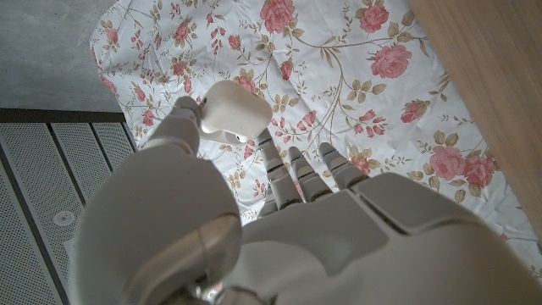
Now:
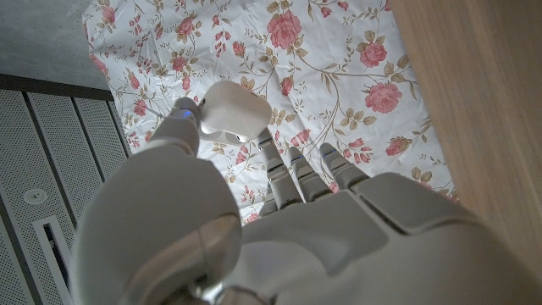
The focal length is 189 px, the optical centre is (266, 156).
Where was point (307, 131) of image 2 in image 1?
[313, 113]
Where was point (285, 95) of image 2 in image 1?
[286, 79]
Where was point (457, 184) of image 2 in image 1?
[491, 142]
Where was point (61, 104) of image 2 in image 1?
[81, 130]
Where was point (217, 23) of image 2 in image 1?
[211, 21]
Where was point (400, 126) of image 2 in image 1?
[413, 89]
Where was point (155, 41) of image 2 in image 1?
[155, 52]
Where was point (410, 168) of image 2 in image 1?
[431, 133]
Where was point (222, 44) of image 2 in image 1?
[218, 41]
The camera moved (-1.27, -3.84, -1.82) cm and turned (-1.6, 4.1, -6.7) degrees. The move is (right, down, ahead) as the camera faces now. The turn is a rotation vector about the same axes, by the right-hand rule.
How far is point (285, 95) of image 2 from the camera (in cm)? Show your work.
Match in image 1: (286, 79)
Lens distortion: small, but non-square pixels can throw off triangulation
Estimated depth: about 48.4 cm
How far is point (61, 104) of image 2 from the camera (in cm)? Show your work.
Match in image 1: (81, 130)
Lens distortion: small
Without the rotation = (81, 130) rotated by (1.6, -4.1, 6.7) degrees = (56, 98)
Shift in y = 98 - 104 = -6 px, too small to triangulate
Estimated depth: about 112.9 cm
